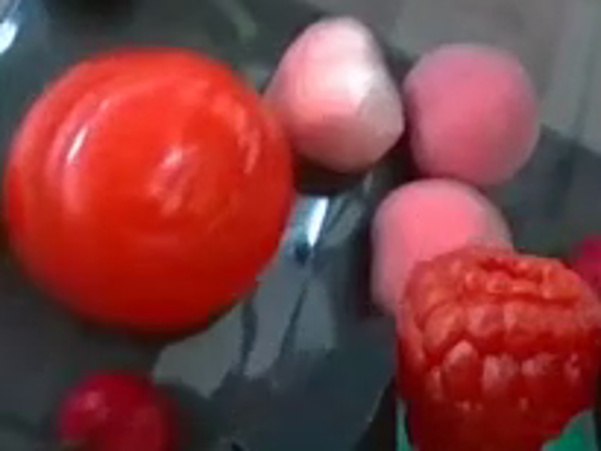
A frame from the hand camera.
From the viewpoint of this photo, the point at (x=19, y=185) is 18 centimetres away.
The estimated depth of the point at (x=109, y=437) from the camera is 20 centimetres.
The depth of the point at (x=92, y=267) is 18 centimetres.
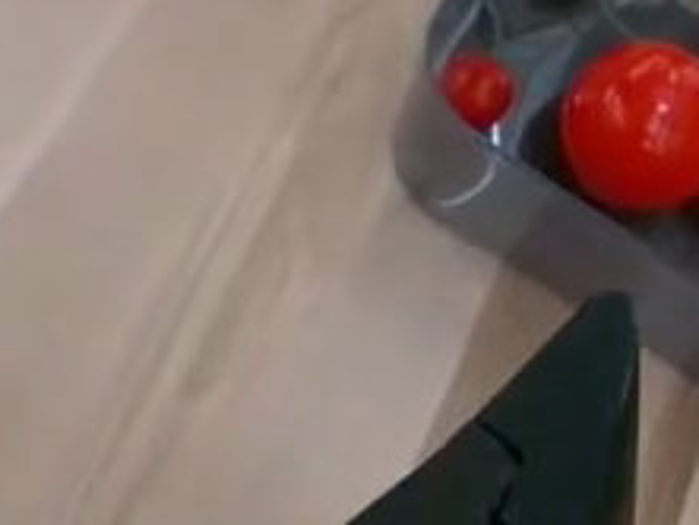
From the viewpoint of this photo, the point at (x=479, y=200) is 30 centimetres away.
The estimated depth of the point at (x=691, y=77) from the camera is 31 centimetres.
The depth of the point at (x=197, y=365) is 31 centimetres.
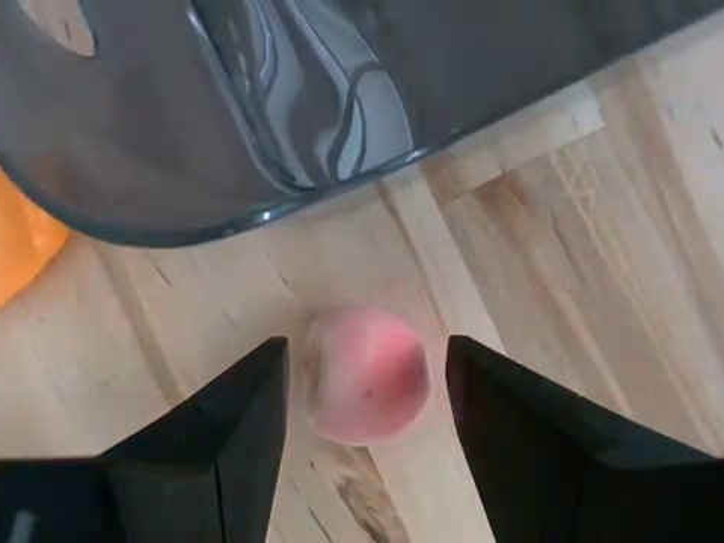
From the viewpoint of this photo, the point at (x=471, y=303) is 13 centimetres away.
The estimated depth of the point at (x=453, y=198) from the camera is 13 centimetres.
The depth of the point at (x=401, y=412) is 12 centimetres.
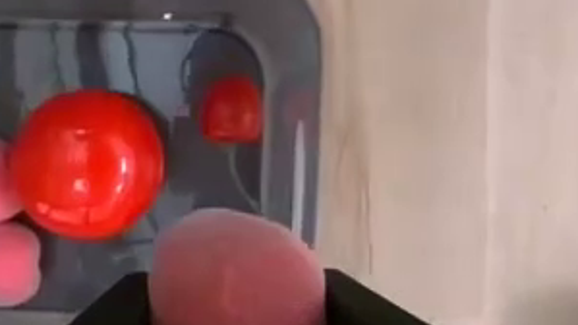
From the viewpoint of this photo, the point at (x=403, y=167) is 26 centimetres away.
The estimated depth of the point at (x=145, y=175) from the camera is 21 centimetres.
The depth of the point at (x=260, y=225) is 10 centimetres.
